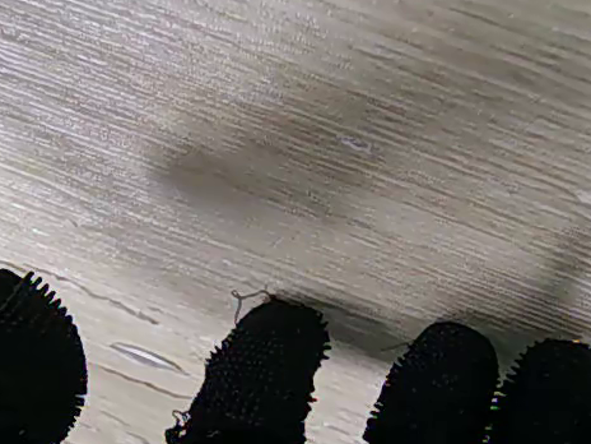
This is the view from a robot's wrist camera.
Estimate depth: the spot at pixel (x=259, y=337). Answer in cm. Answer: ~11.7 centimetres
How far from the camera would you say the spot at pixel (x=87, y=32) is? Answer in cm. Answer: ~10.1 centimetres
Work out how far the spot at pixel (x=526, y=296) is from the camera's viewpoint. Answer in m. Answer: ~0.111 metres
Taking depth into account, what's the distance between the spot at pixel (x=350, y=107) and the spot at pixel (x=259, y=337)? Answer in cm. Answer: ~4.2 centimetres
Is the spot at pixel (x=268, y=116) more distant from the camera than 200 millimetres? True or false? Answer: false
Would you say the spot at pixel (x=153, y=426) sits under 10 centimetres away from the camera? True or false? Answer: false
